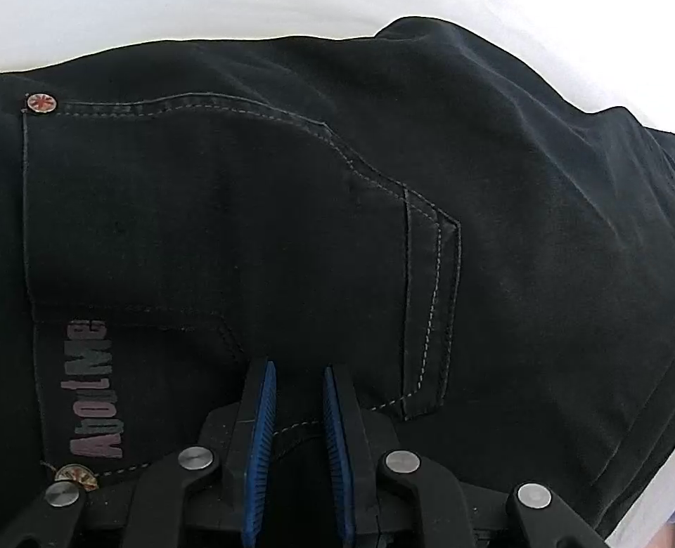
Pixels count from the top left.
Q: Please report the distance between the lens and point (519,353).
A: It's 155 mm away.
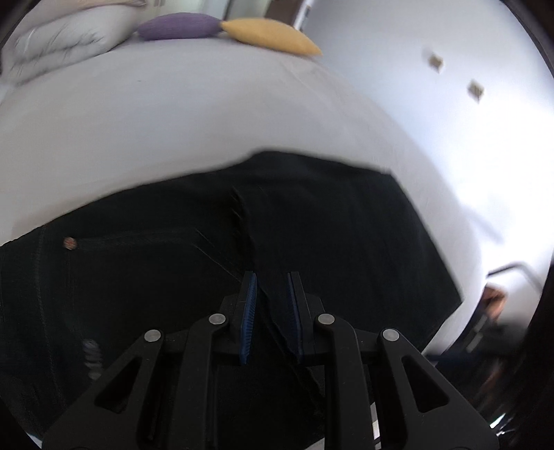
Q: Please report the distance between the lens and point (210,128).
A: It's 339 mm away.
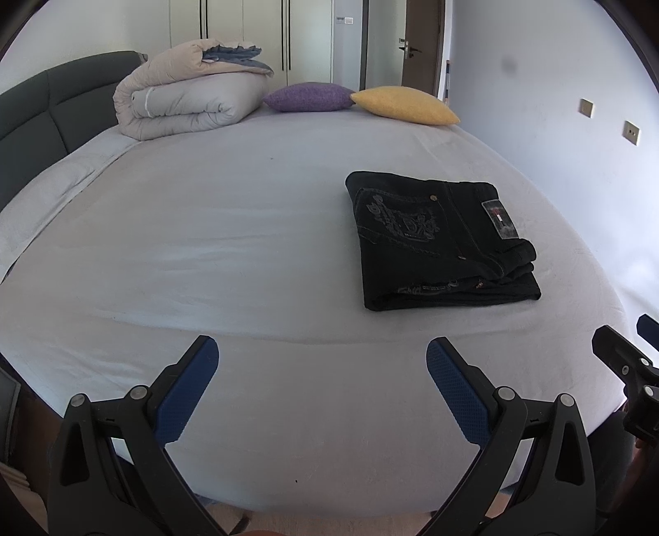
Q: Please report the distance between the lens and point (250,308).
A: It's 297 mm away.
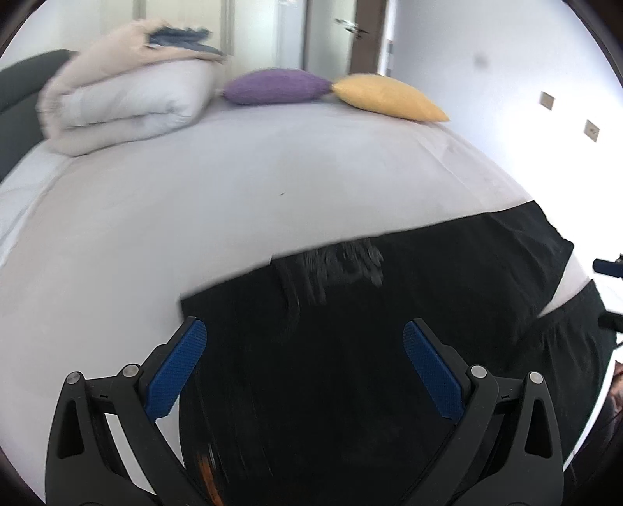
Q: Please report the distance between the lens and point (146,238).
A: It's 298 mm away.
